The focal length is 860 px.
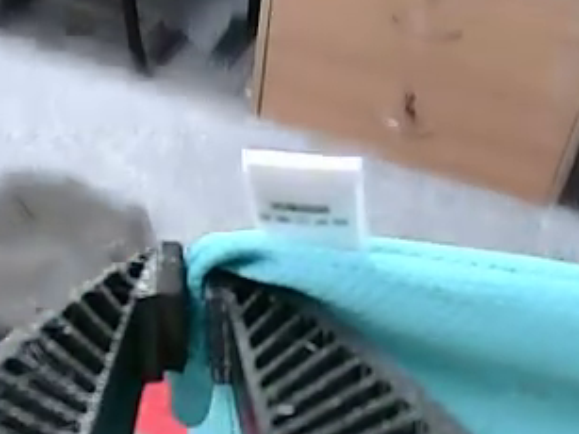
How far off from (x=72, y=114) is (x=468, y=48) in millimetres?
739

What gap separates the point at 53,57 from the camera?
1740 mm

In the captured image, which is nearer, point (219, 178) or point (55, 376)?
point (55, 376)

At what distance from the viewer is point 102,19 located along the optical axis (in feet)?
6.083

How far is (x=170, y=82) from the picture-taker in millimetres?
1700

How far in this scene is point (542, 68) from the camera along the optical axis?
4.540 ft

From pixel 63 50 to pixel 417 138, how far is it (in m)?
0.765

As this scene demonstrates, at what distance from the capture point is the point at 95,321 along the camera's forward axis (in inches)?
4.27

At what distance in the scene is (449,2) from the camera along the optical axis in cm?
137.7

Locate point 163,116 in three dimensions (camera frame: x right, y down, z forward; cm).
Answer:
(-24.2, -19.2, 162.0)

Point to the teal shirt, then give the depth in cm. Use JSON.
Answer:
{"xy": [549, 372], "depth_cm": 13.4}

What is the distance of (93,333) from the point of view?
109mm

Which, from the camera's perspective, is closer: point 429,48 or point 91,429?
point 91,429

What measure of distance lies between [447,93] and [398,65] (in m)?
0.096

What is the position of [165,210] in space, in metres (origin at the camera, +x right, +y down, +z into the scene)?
(-0.209, -0.010, 1.434)

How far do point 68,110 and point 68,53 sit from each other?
0.202m

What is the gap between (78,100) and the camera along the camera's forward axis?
1.635m

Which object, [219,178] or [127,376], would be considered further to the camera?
[219,178]
